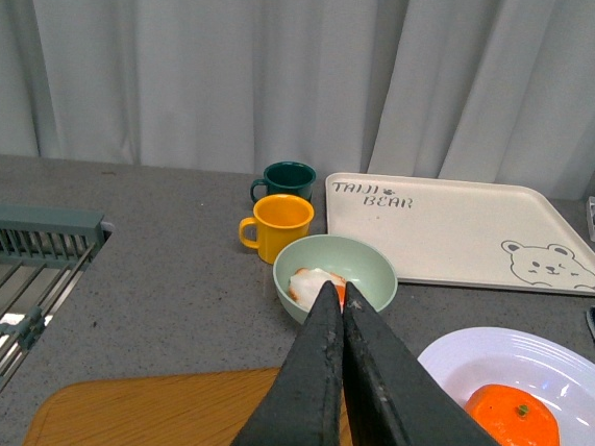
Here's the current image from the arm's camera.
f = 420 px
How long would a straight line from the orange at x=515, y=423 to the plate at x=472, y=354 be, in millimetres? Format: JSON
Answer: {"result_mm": 96}
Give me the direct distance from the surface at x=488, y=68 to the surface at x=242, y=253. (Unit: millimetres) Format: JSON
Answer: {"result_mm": 453}
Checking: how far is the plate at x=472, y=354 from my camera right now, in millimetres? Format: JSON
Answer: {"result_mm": 410}
